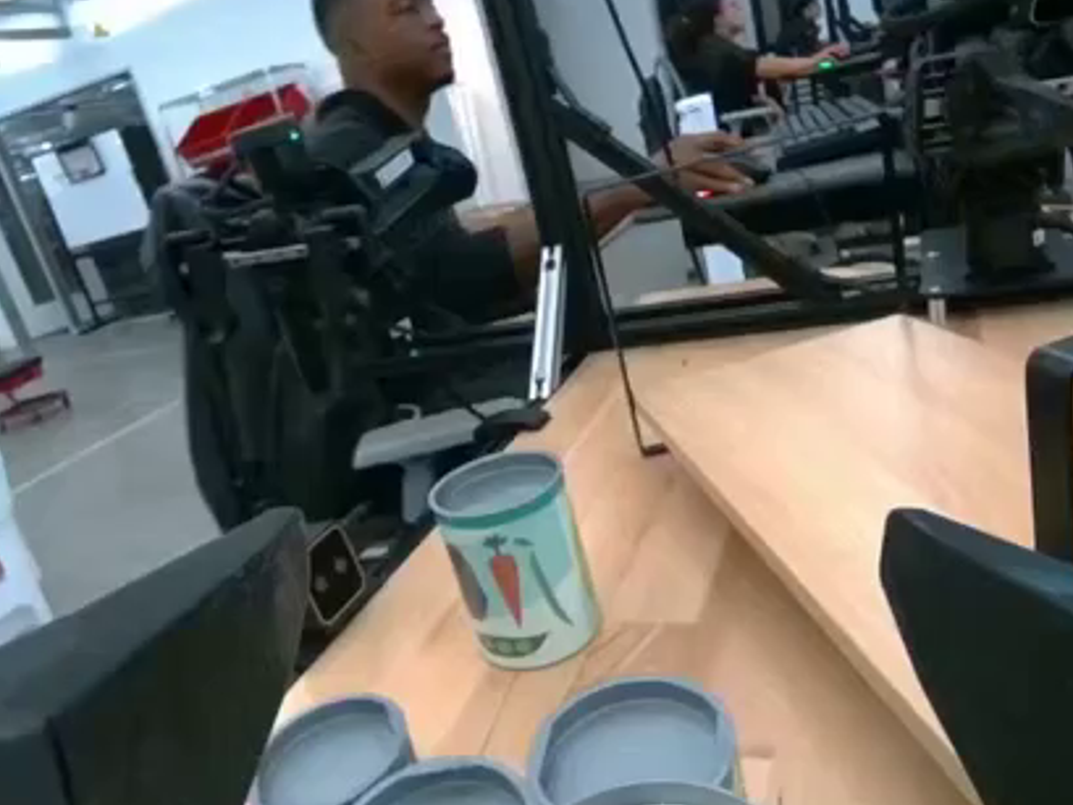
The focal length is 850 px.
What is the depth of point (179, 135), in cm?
452.7
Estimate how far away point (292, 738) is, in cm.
34.4
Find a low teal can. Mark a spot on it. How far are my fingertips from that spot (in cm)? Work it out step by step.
Where the fingertips would meet: at (613, 539), depth ≈ 10.9 cm
Low teal can: at (497, 502), depth ≈ 39.2 cm
Forward = object depth - fingertip depth = 39.2 - 10.9 = 28.3 cm
Right of the fingertips ≈ -2.6 cm
Down from the fingertips ≈ 3.1 cm
Straight-line distance = √(forward² + right² + down²) = √(28.3² + (-2.6)² + 3.1²) = 28.6 cm
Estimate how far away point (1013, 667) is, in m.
0.082
